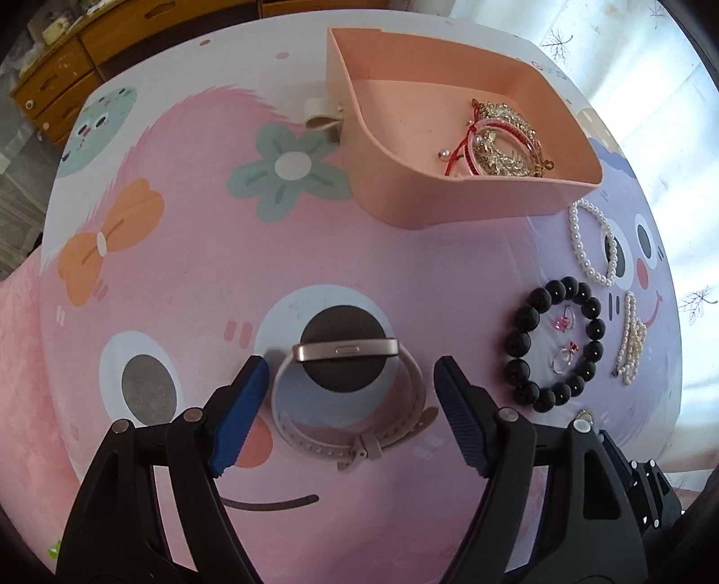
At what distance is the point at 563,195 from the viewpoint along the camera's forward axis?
0.125 metres

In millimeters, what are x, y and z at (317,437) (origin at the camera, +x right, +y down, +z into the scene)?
(-17, 75, 117)

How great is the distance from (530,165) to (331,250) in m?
0.151

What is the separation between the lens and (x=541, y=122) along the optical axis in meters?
0.163

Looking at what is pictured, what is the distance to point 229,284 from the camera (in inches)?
5.11

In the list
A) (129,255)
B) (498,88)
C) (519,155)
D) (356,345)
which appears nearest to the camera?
(356,345)

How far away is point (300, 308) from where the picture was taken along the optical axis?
5.14 inches

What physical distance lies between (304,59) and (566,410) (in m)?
0.333

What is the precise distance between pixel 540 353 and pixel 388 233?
0.386 feet

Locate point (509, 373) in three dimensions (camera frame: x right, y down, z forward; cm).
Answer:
(8.3, 4.8, 12.3)

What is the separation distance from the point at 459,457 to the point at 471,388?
68 mm

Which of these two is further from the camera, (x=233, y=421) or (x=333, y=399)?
(x=333, y=399)

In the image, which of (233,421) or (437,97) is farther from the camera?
(437,97)

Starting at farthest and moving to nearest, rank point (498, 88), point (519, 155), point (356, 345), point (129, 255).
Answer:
point (498, 88) → point (519, 155) → point (129, 255) → point (356, 345)

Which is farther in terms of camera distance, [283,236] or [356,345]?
[283,236]

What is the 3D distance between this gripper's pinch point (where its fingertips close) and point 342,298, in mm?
27

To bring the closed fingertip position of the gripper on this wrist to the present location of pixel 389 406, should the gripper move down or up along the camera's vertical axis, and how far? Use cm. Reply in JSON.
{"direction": "down", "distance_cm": 2.6}

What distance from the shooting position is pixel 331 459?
115mm

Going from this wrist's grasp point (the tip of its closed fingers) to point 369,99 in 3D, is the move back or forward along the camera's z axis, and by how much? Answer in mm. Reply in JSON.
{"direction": "forward", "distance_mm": 32}

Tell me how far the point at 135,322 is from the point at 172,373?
0.038 m

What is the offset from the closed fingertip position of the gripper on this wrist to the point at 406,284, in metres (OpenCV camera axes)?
(0.028, -0.034, 0.007)

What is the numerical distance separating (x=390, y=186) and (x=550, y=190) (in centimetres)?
9.3

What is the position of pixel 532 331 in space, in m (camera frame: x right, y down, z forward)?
(0.107, 0.030, 0.138)

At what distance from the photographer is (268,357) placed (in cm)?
12.4

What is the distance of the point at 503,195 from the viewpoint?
0.118 meters

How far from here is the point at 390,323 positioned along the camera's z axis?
133 millimetres

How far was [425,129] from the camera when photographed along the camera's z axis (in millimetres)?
161
